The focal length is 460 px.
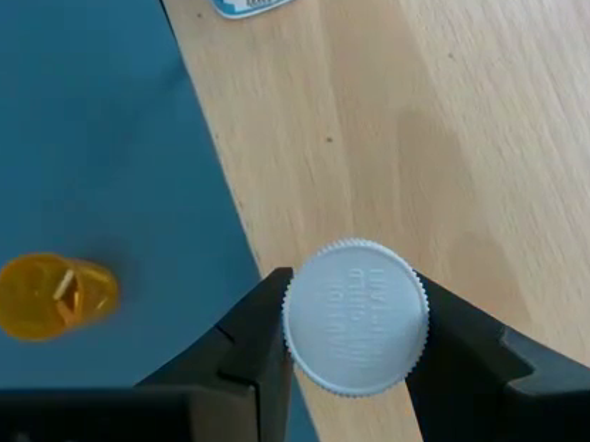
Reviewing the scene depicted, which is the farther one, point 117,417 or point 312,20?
point 312,20

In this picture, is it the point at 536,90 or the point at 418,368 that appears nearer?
the point at 418,368

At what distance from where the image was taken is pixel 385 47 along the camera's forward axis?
0.535 feet

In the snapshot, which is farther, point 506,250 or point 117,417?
point 506,250

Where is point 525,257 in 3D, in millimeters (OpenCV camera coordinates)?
(78, 12, 153)

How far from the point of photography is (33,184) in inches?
11.77

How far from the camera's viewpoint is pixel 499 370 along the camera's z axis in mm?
61

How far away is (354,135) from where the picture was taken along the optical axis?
0.518 feet

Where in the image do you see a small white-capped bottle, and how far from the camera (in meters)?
[356,314], 0.075 meters

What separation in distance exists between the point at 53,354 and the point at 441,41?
0.274 m

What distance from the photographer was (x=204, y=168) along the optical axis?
305 mm

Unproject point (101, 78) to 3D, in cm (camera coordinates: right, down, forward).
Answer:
(-12.8, -9.5, 31.1)

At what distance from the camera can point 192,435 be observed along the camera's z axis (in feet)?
0.122

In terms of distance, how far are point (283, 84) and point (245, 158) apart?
29mm

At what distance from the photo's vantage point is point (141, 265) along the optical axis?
0.294 m

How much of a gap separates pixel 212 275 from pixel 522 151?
19.8 centimetres

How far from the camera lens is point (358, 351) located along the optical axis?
0.074 meters

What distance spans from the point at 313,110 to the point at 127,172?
0.184 meters
